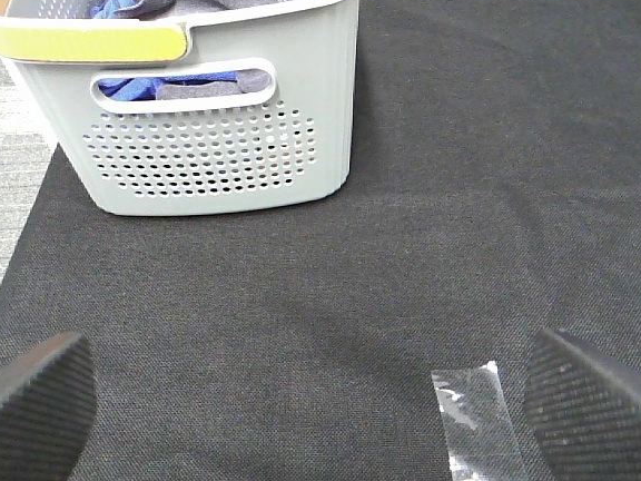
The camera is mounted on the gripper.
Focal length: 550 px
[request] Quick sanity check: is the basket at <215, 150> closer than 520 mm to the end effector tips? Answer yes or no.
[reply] Yes
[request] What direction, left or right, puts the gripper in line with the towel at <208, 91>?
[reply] Left
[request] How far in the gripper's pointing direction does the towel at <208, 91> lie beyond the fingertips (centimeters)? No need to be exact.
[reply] 28 cm
